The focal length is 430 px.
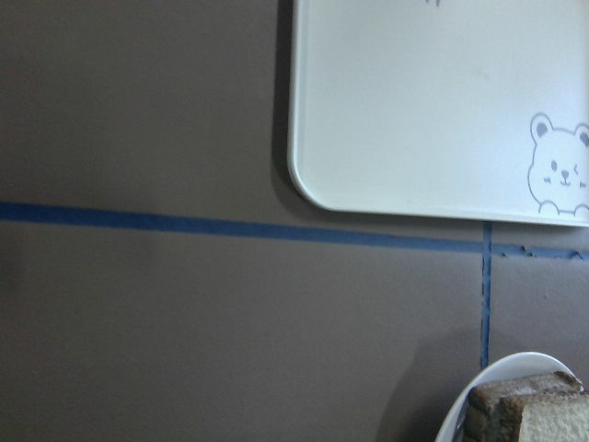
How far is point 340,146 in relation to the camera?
1.014ft

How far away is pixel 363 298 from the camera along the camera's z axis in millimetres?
312

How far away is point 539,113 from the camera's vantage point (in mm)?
412

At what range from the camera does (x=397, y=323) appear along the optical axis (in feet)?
1.06

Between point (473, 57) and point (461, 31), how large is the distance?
0.03 metres

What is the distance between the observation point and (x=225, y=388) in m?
0.26

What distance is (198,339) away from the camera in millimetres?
259

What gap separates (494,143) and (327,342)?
23.5 cm

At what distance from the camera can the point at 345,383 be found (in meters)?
0.30

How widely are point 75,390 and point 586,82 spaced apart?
1.760 feet

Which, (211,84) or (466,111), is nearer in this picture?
(211,84)

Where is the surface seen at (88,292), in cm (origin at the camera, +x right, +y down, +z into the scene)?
(-11.3, 3.8, 23.5)

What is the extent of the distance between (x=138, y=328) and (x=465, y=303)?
25.7 cm

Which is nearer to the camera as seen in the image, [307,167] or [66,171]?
[66,171]

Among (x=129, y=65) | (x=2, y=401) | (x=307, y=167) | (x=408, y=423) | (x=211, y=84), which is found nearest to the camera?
(x=2, y=401)

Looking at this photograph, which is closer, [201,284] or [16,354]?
[16,354]

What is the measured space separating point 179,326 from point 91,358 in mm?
49

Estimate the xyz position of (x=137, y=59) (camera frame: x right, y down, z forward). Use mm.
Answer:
(-93, -97, 253)

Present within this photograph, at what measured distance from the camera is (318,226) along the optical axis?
0.30 metres

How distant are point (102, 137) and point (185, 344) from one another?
0.424ft

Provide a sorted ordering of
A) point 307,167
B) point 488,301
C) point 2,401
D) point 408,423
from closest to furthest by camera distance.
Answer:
point 2,401 < point 307,167 < point 408,423 < point 488,301

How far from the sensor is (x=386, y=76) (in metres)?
0.33

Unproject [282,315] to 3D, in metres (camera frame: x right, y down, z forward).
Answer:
(-0.008, 0.061, 0.284)
